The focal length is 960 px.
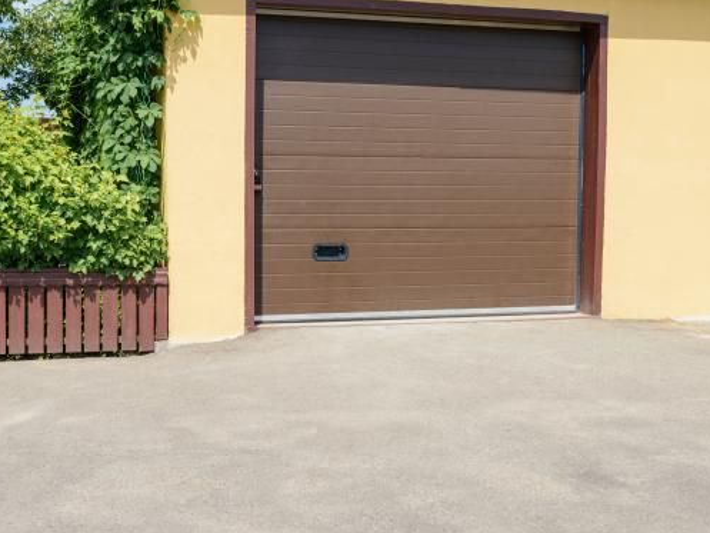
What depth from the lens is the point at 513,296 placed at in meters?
8.83

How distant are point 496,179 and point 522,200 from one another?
323mm

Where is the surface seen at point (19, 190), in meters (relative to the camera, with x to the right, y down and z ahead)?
(-2.45, -0.55, 6.97)

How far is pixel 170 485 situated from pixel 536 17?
5.79 m

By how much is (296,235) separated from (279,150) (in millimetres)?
735

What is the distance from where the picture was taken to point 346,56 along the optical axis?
8.23 meters

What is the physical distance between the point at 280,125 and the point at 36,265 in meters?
2.32

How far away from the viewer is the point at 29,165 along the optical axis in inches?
274

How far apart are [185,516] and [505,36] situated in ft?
19.8

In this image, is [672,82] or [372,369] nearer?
[372,369]

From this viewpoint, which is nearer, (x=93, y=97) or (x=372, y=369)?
(x=372, y=369)

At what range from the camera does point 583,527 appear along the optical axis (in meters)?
3.76

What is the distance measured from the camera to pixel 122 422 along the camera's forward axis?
532cm

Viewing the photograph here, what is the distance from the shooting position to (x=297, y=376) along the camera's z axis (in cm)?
644

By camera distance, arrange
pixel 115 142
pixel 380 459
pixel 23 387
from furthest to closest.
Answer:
pixel 115 142 > pixel 23 387 > pixel 380 459

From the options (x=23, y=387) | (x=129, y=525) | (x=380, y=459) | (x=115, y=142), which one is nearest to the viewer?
(x=129, y=525)

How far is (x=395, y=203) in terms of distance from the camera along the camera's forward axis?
8.45 metres

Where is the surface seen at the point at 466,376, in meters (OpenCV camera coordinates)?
(0.75, 0.74, 6.45)

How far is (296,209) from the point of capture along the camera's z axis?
26.9 feet

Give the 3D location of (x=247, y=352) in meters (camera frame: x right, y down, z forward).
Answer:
(-0.81, 0.65, 7.24)

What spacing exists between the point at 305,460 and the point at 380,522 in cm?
88

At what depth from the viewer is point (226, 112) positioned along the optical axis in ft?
25.4

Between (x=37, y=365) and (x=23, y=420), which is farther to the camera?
(x=37, y=365)
